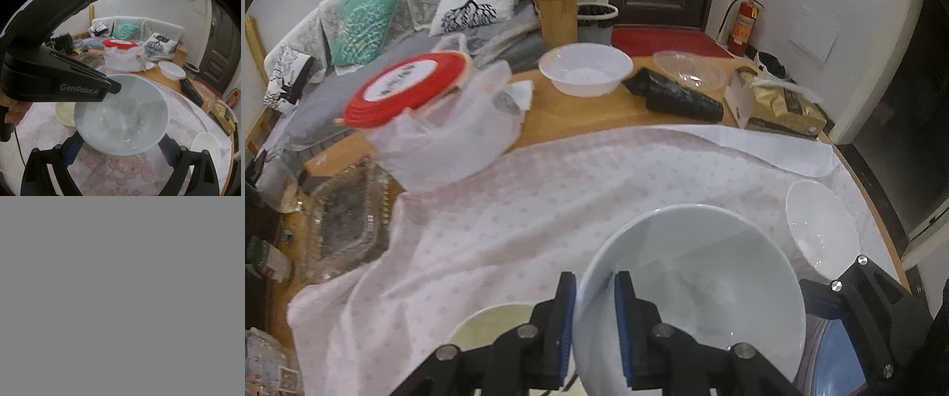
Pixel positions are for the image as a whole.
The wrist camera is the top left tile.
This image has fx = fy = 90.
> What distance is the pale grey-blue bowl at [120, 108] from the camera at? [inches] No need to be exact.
Roughly 6 inches.
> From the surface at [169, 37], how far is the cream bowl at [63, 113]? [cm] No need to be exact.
My estimate is 149 centimeters.
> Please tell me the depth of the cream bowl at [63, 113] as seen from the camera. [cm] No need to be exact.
17 centimeters from the camera.
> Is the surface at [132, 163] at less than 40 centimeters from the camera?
Yes
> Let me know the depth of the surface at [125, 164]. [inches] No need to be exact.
Depth: 6 inches.
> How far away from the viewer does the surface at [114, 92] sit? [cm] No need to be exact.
Around 14 centimeters.
